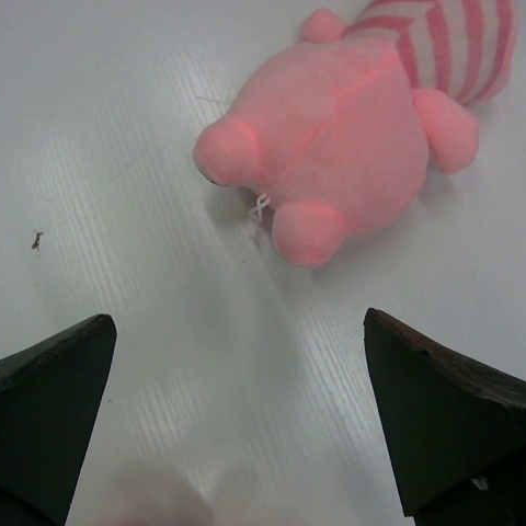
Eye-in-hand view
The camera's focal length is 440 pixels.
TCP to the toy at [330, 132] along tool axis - 0.107 metres.
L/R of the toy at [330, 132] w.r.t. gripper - Right.
